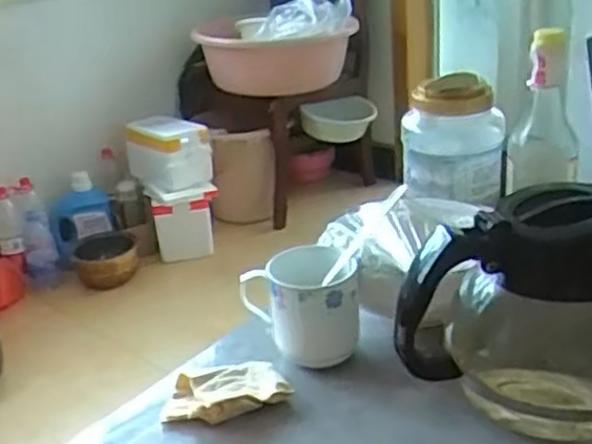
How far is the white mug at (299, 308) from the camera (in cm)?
65.1
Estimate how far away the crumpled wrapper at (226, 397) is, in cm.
61.1
